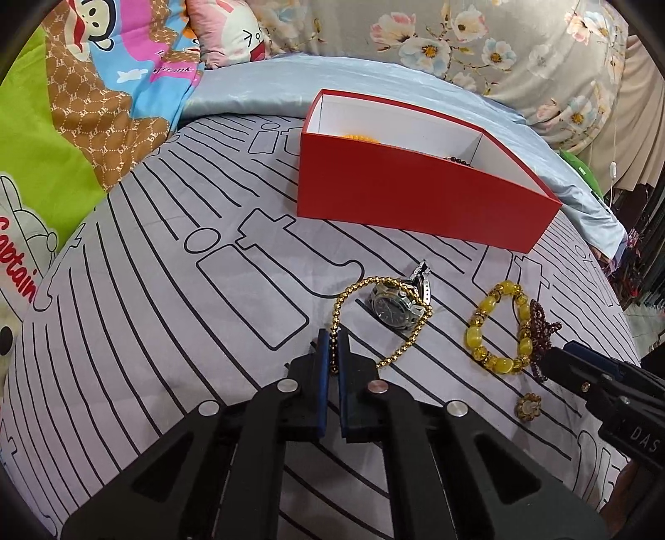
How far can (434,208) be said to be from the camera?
172 mm

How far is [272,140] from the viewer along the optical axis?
0.893ft

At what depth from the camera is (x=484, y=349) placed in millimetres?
127

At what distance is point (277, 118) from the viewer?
0.323m

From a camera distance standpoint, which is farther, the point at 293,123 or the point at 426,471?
the point at 293,123

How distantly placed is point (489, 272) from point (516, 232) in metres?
0.052

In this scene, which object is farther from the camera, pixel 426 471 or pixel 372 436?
pixel 372 436

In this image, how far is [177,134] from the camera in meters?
0.279

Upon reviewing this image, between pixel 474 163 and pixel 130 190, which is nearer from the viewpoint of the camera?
pixel 130 190

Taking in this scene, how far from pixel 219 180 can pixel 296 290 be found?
0.452 ft

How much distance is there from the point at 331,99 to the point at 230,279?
252mm

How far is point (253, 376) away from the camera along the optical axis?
0.361ft

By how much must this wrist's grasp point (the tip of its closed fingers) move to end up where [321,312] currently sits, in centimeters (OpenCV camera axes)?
(-0.6, -1.2, 0.7)

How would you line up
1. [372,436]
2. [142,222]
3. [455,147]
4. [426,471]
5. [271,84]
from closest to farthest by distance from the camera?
[426,471] < [372,436] < [142,222] < [455,147] < [271,84]

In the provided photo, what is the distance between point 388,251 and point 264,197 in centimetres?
10.7

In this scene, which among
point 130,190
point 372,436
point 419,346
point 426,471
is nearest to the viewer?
point 426,471

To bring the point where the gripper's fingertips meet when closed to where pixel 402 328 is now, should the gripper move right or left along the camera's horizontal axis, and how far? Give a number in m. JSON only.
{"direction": "right", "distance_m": 0.039}

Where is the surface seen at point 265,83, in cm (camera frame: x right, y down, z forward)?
(-12.5, -34.4, 36.9)

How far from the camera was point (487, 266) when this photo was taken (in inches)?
7.11

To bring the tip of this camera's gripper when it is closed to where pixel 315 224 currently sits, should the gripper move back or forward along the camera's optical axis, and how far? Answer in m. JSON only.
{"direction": "forward", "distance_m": 0.052}

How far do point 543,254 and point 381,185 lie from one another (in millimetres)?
205

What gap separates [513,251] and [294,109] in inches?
13.17

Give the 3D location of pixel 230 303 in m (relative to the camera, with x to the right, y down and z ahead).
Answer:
(-0.056, 0.019, 0.132)

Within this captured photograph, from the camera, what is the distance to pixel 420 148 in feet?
0.996

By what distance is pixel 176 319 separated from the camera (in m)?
0.120

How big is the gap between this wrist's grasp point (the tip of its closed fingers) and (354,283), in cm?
3.7

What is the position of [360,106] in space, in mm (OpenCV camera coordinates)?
(35, -201, 268)
